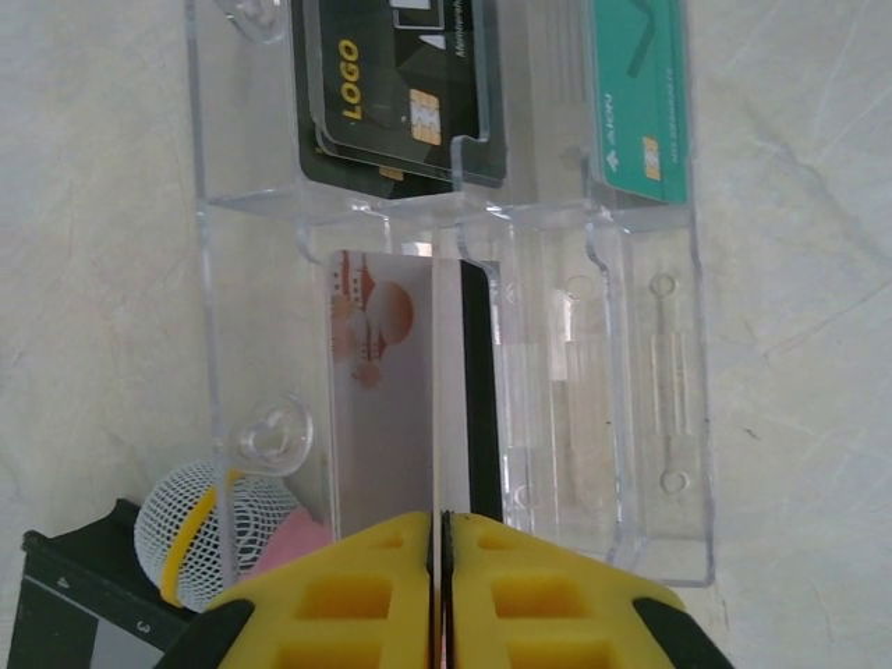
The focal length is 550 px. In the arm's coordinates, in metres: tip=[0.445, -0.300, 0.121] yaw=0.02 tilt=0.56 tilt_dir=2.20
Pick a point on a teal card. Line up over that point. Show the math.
Teal card: at (639, 34)
Spot straight below the gripper: (491, 491)
Offset right in the image ≈ 0.033 m
Offset up in the image ≈ 0.112 m
Image right, in the arm's axes = (cos(yaw), sin(yaw)) = (cos(0.02), sin(0.02)) = (1.000, 0.020)
Image up, in the arm's axes = (-sin(yaw), cos(yaw)) = (-0.020, 1.000)
Move = offset right * image right + offset up * image up = 0.033 * (1.000, 0.020) + 0.112 * (-0.020, 1.000) = (0.031, 0.113) m
New position = tip + move = (0.445, -0.300) + (0.031, 0.113) = (0.476, -0.187) m
Distance to move = sqrt(0.031^2 + 0.113^2) = 0.117 m
Already lined up (within 0.02 m)? 0.117 >= 0.02, so no
